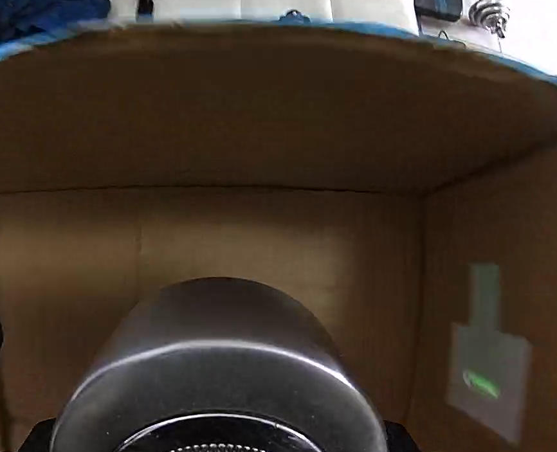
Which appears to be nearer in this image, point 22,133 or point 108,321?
point 22,133

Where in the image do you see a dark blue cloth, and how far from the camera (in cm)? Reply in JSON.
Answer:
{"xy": [35, 1], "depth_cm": 44.2}

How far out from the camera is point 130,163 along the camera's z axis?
0.410 feet

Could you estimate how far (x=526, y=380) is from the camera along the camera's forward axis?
0.085 metres

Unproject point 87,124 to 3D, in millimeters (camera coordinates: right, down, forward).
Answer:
(-47, -27, 90)

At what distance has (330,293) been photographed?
154 millimetres

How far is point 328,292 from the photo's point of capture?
15.4 cm

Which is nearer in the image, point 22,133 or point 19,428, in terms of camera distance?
point 22,133

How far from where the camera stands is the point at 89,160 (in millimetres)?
118

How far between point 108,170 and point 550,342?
0.481ft

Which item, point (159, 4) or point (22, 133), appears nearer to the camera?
point (22, 133)

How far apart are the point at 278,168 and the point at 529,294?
0.287 ft

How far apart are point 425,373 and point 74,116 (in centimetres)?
14.9

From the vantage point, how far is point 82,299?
0.492ft

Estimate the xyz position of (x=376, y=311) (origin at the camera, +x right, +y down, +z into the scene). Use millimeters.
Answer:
(40, 33, 154)

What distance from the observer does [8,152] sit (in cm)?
10.3

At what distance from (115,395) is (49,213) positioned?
0.395ft

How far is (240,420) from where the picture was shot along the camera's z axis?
0.063m
